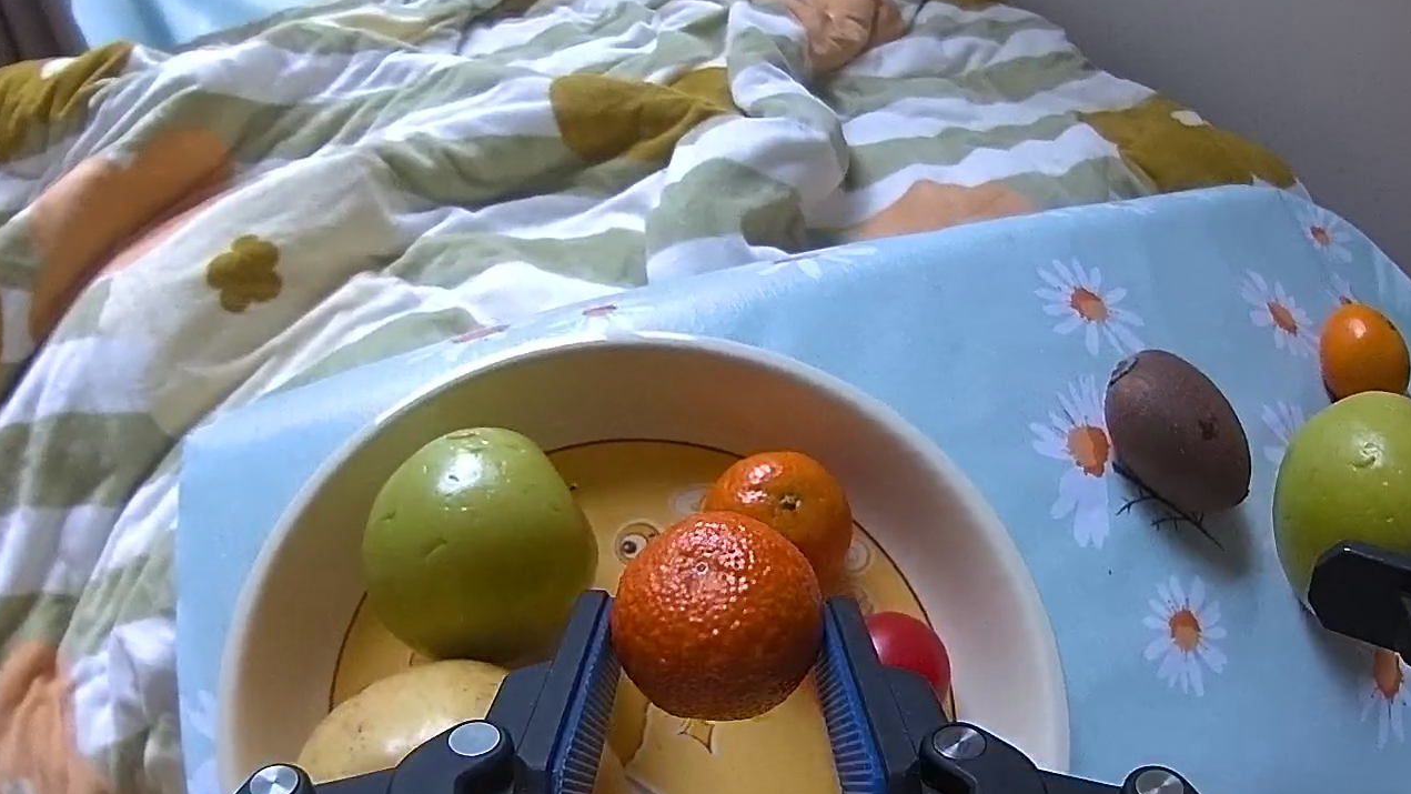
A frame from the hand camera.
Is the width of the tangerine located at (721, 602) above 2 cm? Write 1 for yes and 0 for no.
1
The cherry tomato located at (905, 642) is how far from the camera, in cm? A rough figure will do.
15 cm
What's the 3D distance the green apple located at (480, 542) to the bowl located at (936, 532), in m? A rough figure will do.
0.11 m
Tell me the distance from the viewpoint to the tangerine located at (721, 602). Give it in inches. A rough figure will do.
4 in
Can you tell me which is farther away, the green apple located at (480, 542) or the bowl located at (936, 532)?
The bowl
